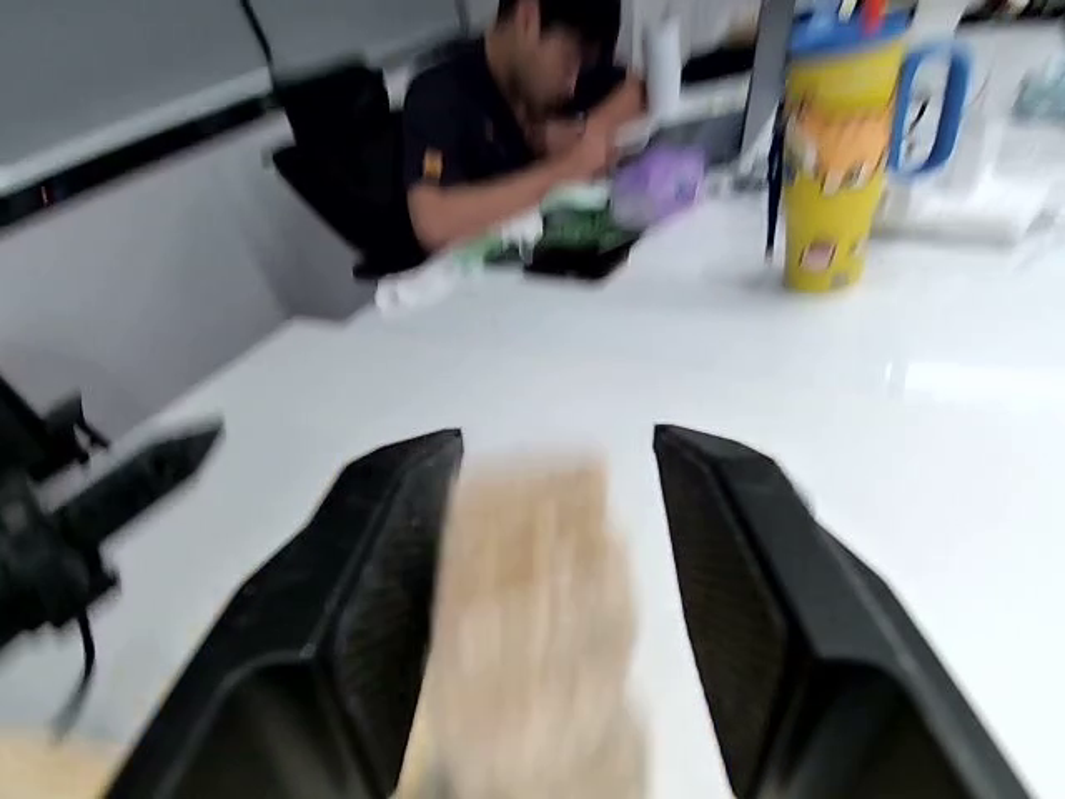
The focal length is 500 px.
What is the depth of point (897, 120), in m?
0.411
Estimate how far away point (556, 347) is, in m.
0.560
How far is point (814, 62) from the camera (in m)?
0.381
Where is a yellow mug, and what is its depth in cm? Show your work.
Position in the image: (849, 87)
Edge pixels: (782, 151), (951, 151)
Apparent size = 951 - 782 = 169 px
Actual size ≈ 13.6 cm
Distance = focal length * actual size / apparent size = 500 * 13.6 / 169 = 40.2 cm
